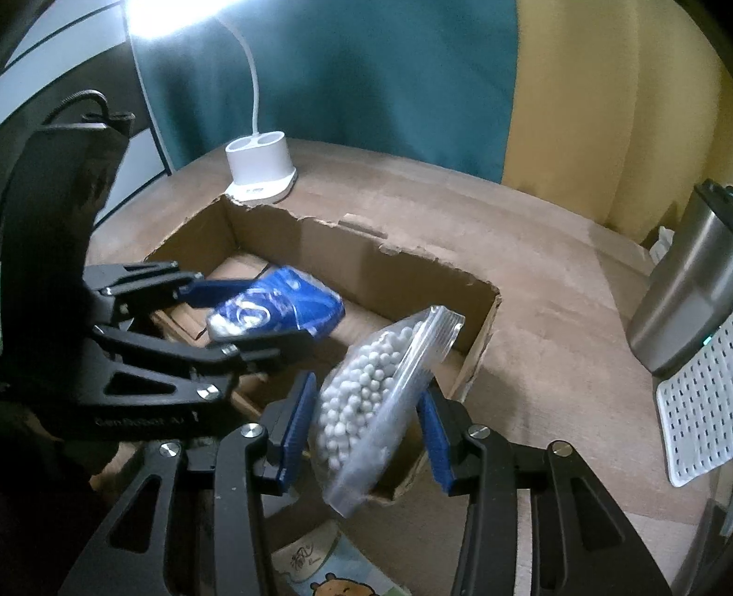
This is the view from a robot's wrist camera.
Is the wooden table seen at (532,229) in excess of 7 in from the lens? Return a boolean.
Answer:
true
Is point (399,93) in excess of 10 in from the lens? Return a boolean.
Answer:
true
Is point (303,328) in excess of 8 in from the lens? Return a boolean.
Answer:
false
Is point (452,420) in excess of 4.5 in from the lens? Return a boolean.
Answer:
false
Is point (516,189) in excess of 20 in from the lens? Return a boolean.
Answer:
false
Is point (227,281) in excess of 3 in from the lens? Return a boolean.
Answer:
true
